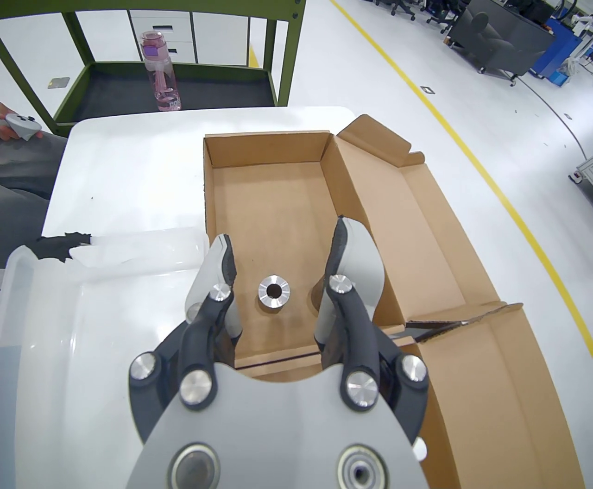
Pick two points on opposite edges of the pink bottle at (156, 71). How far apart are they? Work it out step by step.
True size: about 7.2 cm
Edge pixels: (148, 74), (172, 67)
Size in pixels = sqrt((172 - 148)^2 + (74 - 67)^2) = 25 px
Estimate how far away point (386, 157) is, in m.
0.451
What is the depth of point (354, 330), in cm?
7.3
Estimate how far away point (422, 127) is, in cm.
163.0
